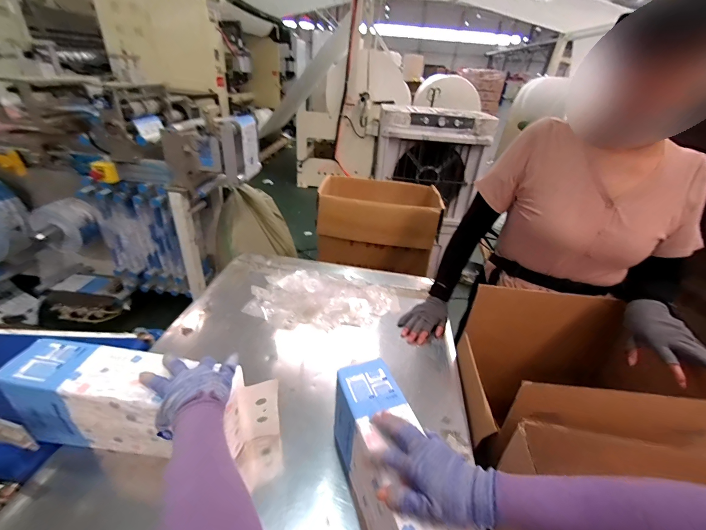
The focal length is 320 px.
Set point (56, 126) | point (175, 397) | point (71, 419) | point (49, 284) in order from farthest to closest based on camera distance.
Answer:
point (49, 284) > point (56, 126) > point (71, 419) > point (175, 397)

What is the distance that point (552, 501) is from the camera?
318 millimetres

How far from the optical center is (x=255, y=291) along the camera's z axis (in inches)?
35.71

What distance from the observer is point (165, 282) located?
161.7cm

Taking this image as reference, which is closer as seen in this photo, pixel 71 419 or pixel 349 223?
pixel 71 419

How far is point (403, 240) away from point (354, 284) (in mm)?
469

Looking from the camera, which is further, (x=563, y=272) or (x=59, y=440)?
(x=563, y=272)

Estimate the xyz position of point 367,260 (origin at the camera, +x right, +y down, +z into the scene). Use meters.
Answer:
(0.068, -0.020, 1.454)

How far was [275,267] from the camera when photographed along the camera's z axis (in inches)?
40.93

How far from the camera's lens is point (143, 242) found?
5.123ft

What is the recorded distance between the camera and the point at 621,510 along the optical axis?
11.44 inches

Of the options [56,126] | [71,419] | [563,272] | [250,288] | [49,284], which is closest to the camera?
[71,419]

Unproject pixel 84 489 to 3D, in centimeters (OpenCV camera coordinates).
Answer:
(-44.7, 37.4, 52.5)

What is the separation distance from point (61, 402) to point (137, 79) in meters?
1.288

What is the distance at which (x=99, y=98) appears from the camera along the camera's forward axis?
108.6 centimetres

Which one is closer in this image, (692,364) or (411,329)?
(692,364)

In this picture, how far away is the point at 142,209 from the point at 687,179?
1.796 meters

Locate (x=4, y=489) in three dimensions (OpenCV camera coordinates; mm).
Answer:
(-530, 341, 479)

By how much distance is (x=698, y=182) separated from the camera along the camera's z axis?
641mm

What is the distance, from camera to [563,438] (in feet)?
1.388

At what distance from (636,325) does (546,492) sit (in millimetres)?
451

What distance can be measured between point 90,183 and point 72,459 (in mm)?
1201

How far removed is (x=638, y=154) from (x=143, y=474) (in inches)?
44.72
